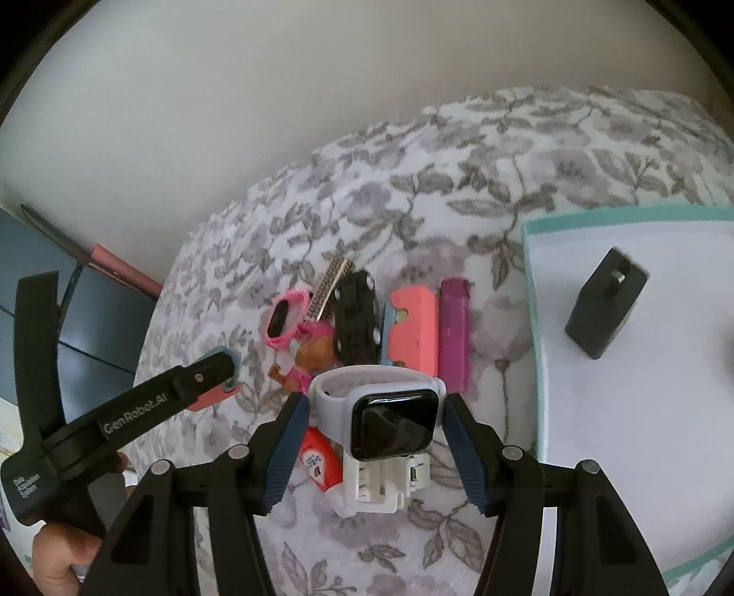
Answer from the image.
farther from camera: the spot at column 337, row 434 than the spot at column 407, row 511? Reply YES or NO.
NO
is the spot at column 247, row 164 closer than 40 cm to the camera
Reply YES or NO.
NO
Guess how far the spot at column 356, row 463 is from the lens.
Somewhere near 15.8 cm.
